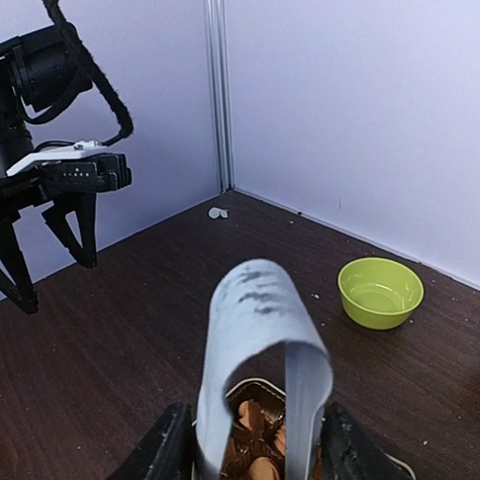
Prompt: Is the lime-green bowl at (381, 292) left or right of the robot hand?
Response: Right.

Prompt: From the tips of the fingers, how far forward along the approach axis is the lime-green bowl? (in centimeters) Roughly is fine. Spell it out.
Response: Thirty-two centimetres.

